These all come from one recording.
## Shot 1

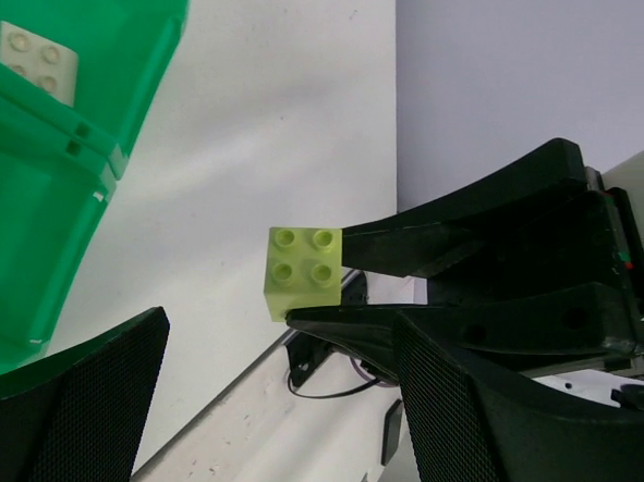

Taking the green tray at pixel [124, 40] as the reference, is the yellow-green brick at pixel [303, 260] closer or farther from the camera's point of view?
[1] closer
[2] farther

1

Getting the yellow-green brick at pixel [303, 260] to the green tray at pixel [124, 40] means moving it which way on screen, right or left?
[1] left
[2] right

1

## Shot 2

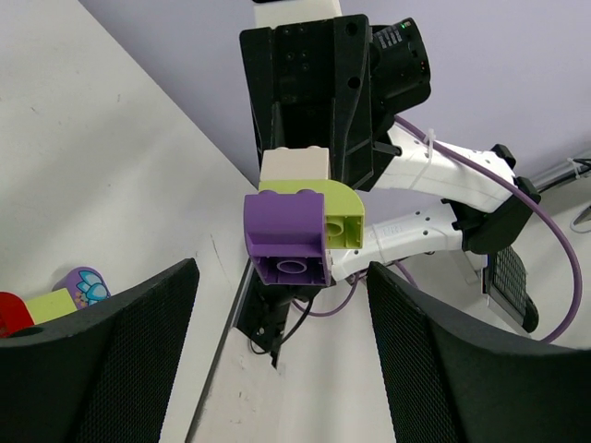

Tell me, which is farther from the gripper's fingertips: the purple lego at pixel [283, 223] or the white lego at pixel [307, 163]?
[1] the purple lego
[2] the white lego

2

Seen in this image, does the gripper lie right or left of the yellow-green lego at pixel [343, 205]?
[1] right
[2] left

2

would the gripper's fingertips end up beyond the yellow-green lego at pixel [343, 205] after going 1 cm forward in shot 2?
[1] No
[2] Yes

1

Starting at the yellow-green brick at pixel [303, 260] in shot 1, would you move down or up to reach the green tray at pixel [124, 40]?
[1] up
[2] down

1

